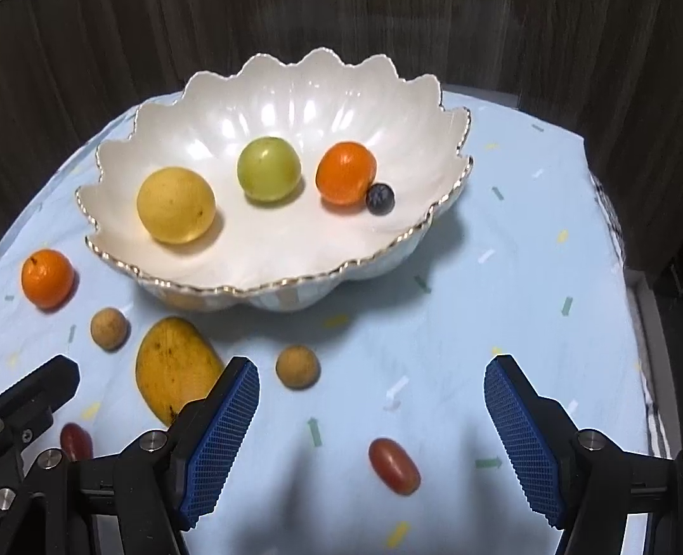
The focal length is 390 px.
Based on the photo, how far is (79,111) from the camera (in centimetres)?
69.8

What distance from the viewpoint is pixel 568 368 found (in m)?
0.189

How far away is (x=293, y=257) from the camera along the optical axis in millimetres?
255

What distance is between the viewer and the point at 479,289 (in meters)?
0.232

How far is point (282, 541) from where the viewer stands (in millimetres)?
153

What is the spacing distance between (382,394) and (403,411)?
0.014 meters

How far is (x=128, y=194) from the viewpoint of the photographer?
268 millimetres

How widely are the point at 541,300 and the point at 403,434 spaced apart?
0.119 meters

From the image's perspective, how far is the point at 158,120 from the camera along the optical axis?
1.000ft

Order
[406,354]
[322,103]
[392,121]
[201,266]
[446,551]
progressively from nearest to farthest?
[446,551], [406,354], [201,266], [392,121], [322,103]

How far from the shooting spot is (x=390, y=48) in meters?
0.490

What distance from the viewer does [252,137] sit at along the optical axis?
0.343 metres

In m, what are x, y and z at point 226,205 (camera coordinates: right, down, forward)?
(-0.091, -0.055, 0.292)

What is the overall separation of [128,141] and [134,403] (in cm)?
21.2

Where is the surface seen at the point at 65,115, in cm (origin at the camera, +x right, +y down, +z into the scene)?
(-67.3, -37.2, 70.3)

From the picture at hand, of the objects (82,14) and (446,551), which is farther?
(82,14)

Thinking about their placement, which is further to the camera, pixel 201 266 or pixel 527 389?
pixel 201 266

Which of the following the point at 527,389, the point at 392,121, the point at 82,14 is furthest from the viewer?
the point at 82,14

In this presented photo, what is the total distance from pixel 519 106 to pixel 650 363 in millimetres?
588

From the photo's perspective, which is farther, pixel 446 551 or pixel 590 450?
pixel 446 551

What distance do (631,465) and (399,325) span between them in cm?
16.7

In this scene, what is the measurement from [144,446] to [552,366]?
0.200 meters

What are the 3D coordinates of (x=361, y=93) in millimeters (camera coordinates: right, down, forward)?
(16, -164, 322)
